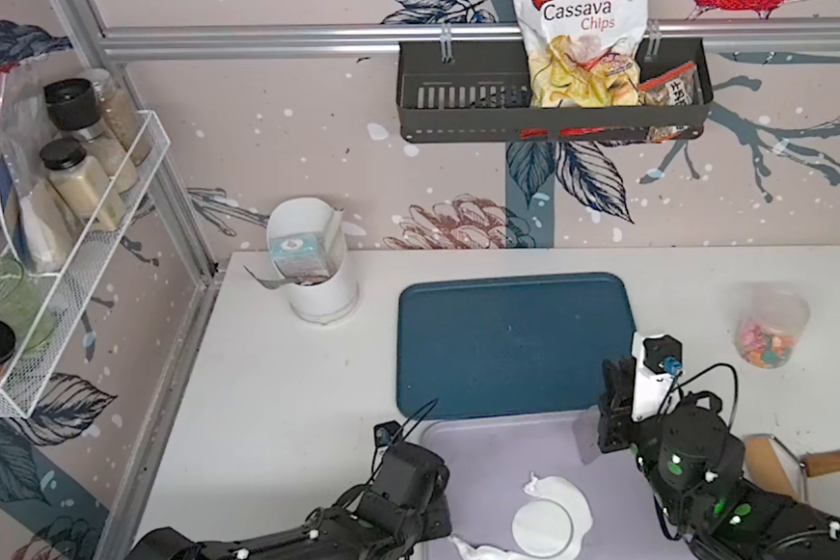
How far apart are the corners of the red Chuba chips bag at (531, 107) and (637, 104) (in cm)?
13.4
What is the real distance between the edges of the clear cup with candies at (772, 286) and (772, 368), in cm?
12.8
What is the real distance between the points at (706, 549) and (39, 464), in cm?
78.1
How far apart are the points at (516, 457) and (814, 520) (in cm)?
47.1
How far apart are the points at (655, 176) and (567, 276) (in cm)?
22.2
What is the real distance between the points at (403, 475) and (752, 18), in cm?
76.4
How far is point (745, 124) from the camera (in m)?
1.108
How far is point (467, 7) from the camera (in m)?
0.954
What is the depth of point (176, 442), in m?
1.018
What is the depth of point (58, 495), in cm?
88.4
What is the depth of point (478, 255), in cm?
125.4
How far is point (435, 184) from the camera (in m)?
1.176
